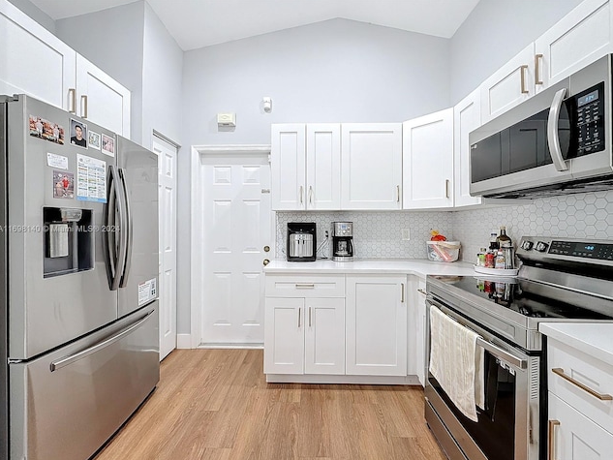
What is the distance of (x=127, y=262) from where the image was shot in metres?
2.09

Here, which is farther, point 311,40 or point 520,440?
point 311,40

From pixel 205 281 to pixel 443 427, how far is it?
2524 mm

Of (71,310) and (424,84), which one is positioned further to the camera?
(424,84)

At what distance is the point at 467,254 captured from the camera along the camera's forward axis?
3.22m

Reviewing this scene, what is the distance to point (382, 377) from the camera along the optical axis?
283 centimetres

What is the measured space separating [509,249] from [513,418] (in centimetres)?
134

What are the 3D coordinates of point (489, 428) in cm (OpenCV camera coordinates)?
(71, 77, 143)

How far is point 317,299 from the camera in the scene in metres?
2.78

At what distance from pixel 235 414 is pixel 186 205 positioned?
2002 millimetres

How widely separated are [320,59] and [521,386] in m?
3.21

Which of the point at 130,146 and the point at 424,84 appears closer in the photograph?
the point at 130,146

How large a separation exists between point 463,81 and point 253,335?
3.06 meters

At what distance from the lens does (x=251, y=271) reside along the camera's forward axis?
368 centimetres

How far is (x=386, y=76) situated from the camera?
3.51 m

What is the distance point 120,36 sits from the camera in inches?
108

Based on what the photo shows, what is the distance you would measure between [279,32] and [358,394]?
327cm

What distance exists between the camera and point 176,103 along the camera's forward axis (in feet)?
11.4

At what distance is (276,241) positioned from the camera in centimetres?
356

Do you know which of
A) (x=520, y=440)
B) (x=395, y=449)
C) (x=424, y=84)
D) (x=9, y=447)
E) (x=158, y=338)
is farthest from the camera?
(x=424, y=84)

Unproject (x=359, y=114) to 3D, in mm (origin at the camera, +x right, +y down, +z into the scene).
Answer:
(508, -1101, 3527)

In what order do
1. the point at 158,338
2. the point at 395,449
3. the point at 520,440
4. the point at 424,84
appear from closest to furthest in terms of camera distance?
the point at 520,440 → the point at 395,449 → the point at 158,338 → the point at 424,84

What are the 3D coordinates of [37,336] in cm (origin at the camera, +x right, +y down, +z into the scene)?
(-110, 44, 151)
